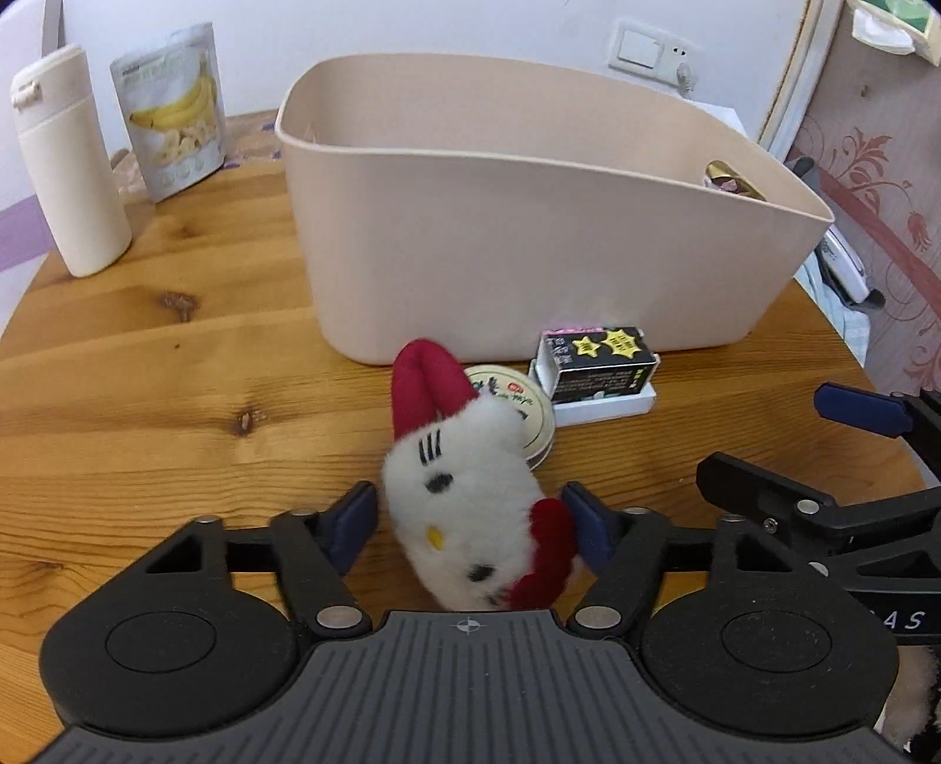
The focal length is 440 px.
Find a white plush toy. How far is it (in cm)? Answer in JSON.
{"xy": [465, 500], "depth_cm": 11.5}
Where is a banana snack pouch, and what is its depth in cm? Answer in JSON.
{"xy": [171, 112], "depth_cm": 25.5}
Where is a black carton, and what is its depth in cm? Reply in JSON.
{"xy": [594, 362], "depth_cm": 18.0}
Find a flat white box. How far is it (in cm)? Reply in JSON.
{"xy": [606, 406], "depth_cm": 19.7}
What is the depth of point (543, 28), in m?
0.438
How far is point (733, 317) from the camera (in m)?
0.216
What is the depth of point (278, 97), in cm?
44.1
